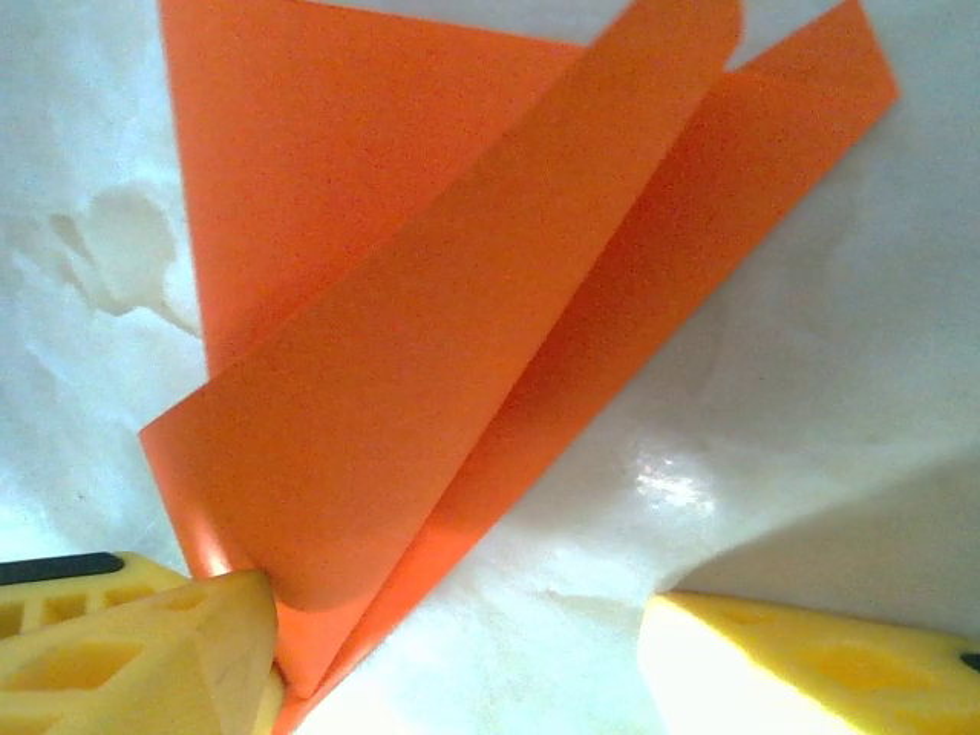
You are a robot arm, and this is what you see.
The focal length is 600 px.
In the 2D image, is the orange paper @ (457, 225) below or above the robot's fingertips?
above

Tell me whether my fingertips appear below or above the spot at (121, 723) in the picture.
above

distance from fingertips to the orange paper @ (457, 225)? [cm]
5.7 centimetres

